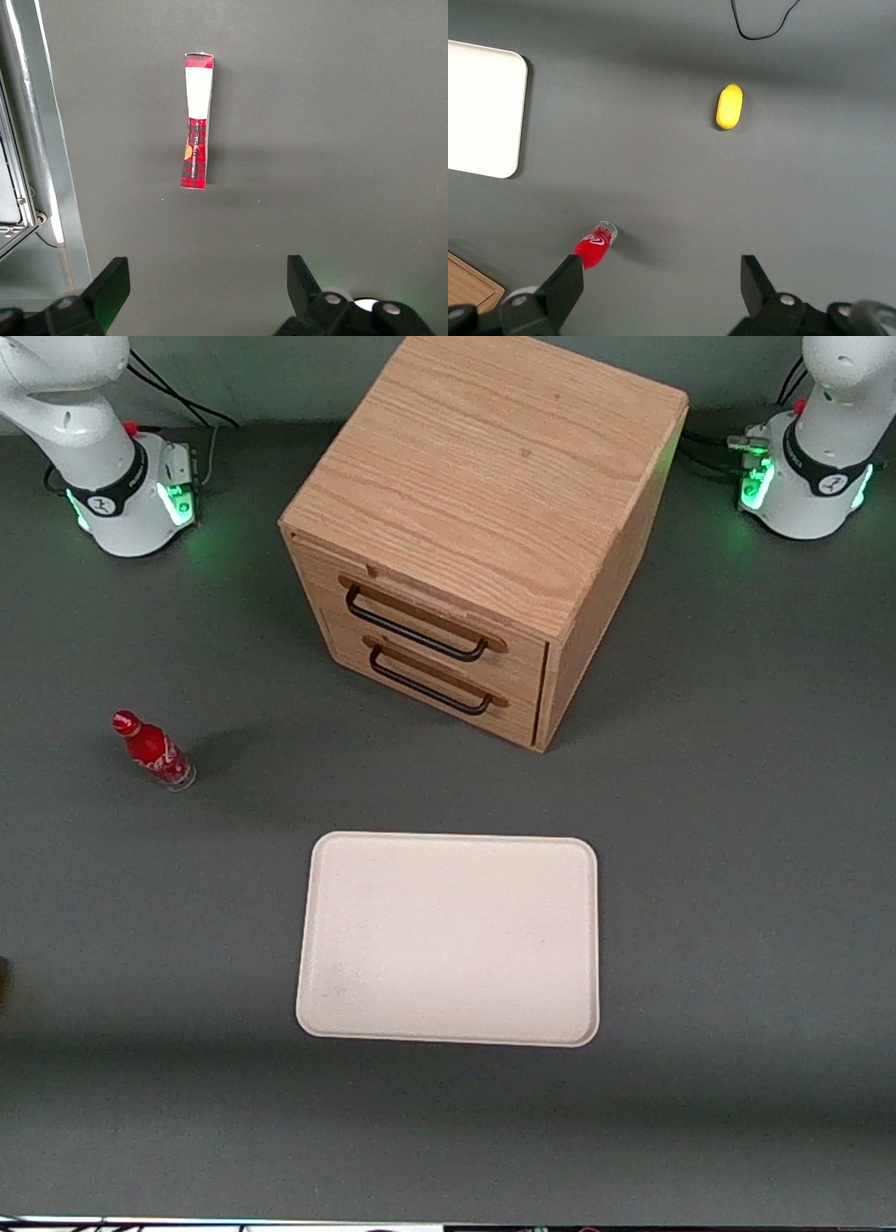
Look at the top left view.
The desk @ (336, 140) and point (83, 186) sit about 53.0 centimeters from each other.
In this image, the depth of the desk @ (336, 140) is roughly 53.9 centimeters.
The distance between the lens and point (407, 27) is 46.8 centimeters.
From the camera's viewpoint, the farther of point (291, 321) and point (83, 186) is point (83, 186).
